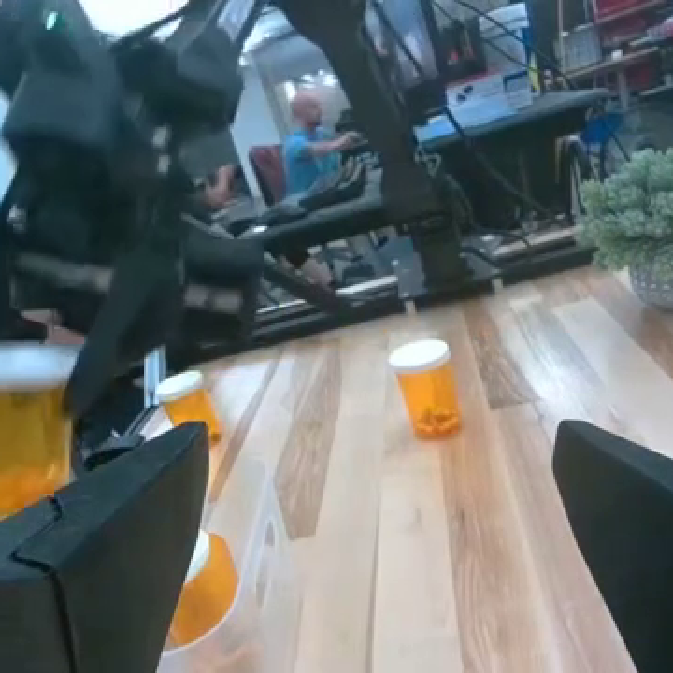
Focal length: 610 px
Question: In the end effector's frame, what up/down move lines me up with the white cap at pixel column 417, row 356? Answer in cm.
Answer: Down 11.4 centimetres.

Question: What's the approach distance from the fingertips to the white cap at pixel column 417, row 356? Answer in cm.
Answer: About 32.5 centimetres.

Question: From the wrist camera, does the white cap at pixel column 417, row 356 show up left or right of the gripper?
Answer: Right.

